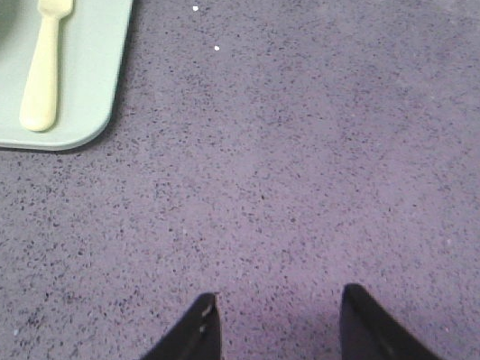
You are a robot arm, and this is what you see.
The fingertips would draw even with the plate at pixel (93, 32) after a forward move of 27.9 centimeters.
Viewed through the wrist-mounted camera, the plate at pixel (93, 32) is displaced vertically from the gripper's boresight by 7.1 centimeters up.
In this image, the plate at pixel (93, 32) sits on the gripper's left.
